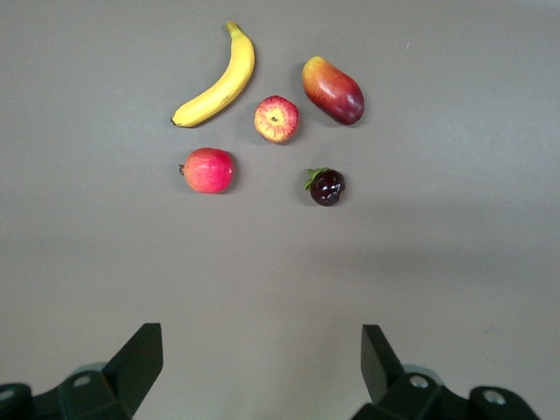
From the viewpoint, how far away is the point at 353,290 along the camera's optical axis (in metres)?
0.622

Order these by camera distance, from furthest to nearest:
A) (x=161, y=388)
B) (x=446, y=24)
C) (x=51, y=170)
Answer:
(x=161, y=388) → (x=51, y=170) → (x=446, y=24)

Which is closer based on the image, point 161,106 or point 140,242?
point 161,106

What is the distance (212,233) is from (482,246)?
485mm

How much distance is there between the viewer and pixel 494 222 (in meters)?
0.594

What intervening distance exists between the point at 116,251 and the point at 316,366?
1.423ft

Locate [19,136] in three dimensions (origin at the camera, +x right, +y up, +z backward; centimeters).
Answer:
(-46.6, 13.8, -59.5)

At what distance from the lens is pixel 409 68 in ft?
1.840

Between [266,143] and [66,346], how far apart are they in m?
0.553

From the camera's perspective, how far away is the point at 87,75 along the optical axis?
0.577 metres

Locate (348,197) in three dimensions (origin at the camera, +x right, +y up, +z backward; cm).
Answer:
(11.6, 2.9, -59.6)

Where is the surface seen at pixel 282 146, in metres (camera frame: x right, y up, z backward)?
(-0.001, 0.116, -0.587)

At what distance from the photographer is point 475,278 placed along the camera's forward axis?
61.1cm

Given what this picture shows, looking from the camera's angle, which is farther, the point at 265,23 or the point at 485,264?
the point at 485,264

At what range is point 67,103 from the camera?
585 mm

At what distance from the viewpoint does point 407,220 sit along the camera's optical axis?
599mm

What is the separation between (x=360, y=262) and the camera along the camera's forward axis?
2.013 feet

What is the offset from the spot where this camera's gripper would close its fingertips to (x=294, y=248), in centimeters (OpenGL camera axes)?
(3.1, -0.1, -44.9)

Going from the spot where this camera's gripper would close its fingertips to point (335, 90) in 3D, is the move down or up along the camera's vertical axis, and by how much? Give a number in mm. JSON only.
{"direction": "up", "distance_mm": 250}

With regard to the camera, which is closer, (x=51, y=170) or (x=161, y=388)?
(x=51, y=170)

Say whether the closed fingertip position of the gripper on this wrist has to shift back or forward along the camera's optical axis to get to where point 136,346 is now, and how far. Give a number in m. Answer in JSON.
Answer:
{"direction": "back", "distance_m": 0.037}

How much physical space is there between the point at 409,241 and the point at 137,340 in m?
0.551

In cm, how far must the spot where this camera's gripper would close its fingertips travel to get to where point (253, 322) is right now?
49.8

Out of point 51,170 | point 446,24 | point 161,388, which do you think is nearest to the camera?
point 446,24

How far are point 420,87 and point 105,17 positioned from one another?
21.27 inches

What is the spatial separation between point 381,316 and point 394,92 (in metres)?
0.399

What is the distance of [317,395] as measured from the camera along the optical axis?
0.658 meters
